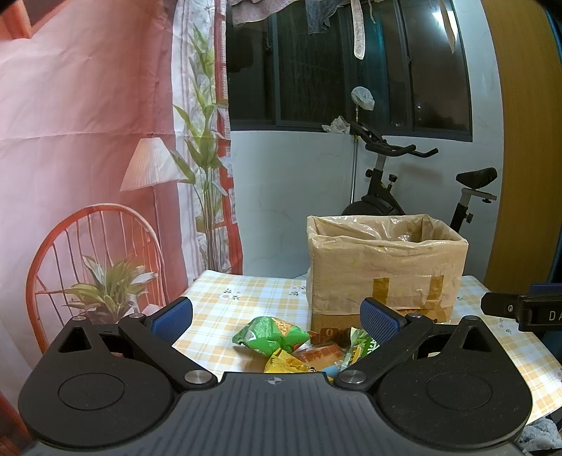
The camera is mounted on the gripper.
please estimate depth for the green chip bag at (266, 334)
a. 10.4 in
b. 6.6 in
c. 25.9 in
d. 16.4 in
d.
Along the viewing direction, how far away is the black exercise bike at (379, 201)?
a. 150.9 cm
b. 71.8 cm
a.
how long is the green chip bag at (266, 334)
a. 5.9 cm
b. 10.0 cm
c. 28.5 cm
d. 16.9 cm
b.
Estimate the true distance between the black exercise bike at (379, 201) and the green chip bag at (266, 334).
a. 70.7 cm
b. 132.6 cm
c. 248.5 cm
b.
